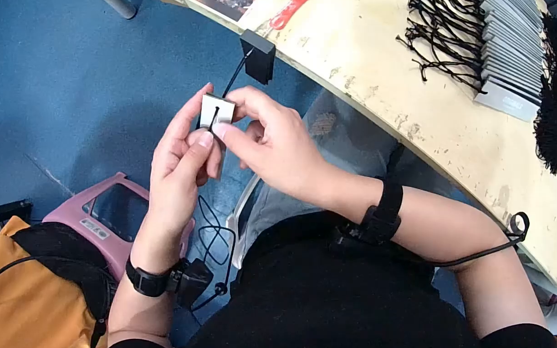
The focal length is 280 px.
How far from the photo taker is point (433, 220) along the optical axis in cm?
23.1

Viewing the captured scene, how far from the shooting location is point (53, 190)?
3.111ft

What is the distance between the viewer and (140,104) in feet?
3.063

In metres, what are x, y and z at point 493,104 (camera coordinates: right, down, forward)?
(0.261, -0.081, 0.258)

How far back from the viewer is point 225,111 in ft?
0.843

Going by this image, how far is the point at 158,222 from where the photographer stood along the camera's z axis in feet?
0.813

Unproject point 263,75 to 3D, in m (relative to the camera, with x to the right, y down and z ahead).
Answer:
(-0.019, -0.126, 0.344)

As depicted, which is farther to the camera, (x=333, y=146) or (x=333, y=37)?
(x=333, y=146)

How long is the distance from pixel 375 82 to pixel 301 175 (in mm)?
120

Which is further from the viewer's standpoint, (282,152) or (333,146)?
(333,146)

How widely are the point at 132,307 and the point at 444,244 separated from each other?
35.7 centimetres

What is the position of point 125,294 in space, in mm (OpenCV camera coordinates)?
(-190, 151, 287)

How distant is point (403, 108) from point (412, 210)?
0.339 ft

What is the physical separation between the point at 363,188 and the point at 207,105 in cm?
16.7

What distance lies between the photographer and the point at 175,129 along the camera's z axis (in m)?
0.248

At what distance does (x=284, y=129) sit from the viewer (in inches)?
9.39

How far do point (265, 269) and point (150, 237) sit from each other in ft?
0.620

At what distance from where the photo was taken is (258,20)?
0.793 feet

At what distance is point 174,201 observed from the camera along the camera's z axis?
0.238 m

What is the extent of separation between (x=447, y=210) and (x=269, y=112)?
0.625ft
